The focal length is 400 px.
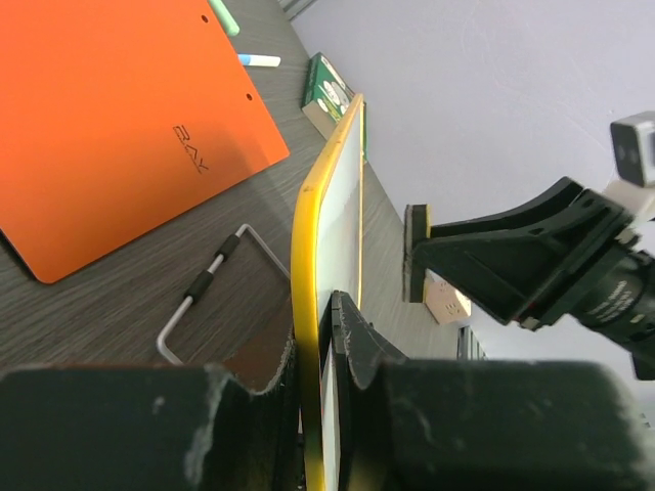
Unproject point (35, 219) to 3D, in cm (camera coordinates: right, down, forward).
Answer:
(-14.8, -1.4, 20.1)

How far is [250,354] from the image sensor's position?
0.086 metres

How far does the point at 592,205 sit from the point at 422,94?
0.548m

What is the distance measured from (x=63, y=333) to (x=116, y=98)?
165 mm

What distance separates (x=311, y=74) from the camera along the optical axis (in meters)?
0.653

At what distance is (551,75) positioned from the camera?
0.654 metres

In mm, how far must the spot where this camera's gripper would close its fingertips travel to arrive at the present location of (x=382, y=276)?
430

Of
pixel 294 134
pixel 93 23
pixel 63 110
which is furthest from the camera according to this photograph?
pixel 294 134

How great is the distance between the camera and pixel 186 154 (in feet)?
1.031

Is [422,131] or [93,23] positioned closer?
[93,23]

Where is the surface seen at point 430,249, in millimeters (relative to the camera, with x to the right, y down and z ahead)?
(71, 1, 281)

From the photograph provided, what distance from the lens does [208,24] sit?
0.411m

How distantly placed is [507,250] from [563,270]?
35 millimetres

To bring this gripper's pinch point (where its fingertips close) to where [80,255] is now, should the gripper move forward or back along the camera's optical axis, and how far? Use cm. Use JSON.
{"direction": "forward", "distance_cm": 6.5}

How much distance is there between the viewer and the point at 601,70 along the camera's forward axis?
630 mm

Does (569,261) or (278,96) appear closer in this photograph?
(569,261)

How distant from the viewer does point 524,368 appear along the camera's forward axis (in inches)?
1.36

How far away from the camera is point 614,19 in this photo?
0.603m

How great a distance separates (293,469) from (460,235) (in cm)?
24.0

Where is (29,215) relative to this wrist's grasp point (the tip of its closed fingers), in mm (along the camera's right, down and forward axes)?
(-147, -34, 50)

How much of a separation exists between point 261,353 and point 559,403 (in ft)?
0.210

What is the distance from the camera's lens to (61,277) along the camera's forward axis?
0.202 m

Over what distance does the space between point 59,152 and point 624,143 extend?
346mm

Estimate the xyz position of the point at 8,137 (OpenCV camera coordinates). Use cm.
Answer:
(-16.4, -5.7, 20.4)

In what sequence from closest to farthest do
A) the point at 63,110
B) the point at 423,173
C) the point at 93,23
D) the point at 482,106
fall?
the point at 63,110 < the point at 93,23 < the point at 482,106 < the point at 423,173

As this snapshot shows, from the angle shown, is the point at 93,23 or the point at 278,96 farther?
the point at 278,96

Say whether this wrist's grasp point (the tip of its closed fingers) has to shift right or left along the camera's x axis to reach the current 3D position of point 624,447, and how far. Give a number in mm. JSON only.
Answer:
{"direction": "right", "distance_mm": 26}
